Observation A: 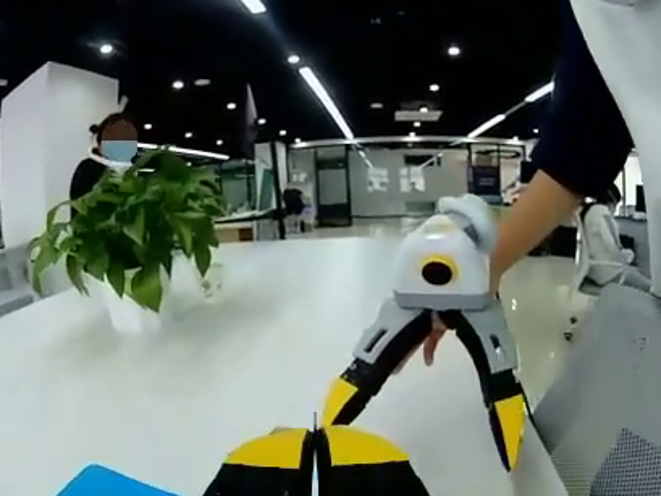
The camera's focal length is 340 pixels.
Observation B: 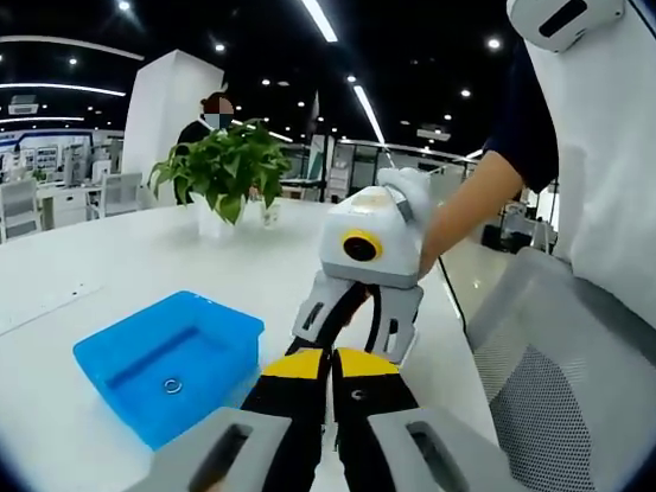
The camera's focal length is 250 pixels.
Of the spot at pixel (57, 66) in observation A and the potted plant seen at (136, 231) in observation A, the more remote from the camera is the spot at pixel (57, 66) in observation A.
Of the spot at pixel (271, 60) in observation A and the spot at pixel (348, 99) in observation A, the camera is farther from the spot at pixel (348, 99) in observation A.
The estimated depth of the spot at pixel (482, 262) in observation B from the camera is 3.91m.
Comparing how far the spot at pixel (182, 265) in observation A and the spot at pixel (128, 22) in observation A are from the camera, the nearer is the spot at pixel (182, 265) in observation A.
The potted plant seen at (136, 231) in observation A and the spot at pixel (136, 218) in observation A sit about 0.03m from each other.
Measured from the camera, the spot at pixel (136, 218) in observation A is 0.46m away.
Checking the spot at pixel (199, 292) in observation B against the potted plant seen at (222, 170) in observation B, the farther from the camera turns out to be the potted plant seen at (222, 170) in observation B.
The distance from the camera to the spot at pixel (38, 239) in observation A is 0.45m.
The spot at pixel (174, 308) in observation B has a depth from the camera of 0.25m.
